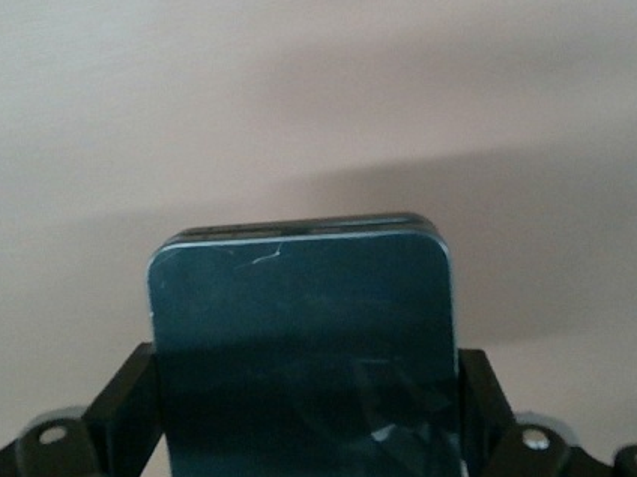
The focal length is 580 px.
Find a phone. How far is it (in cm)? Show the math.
Location: (307, 354)
Edge pixels: (160, 382), (455, 361)
Span in pixels = √((455 − 160)² + (382 − 361)²) = 296 px
Actual span ≈ 7.2 cm
Distance from the camera = focal length × actual span / span in pixels = 580 × 7.2 / 296 = 14.1 cm
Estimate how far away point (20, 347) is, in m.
0.26
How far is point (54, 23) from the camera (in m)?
0.23
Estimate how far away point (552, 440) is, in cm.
10.7
